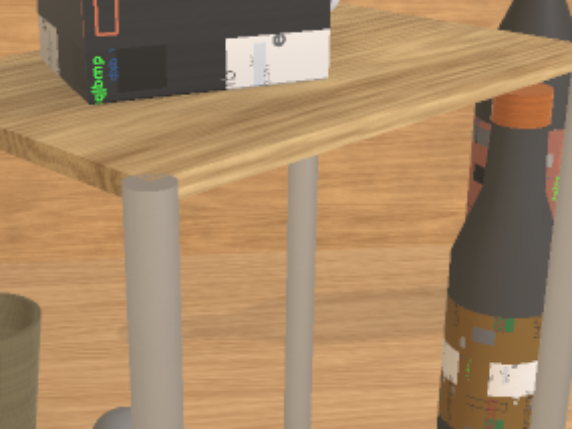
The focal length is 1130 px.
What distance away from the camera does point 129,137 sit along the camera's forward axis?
34.3 cm

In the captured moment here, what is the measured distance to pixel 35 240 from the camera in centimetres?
101.9

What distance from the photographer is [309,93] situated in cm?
39.3

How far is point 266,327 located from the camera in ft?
2.761

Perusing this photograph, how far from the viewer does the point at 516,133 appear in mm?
583

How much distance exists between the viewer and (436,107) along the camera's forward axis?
39.6 centimetres

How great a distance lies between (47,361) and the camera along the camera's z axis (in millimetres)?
784

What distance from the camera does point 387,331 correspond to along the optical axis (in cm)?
84.0

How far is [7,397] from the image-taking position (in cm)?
63.8
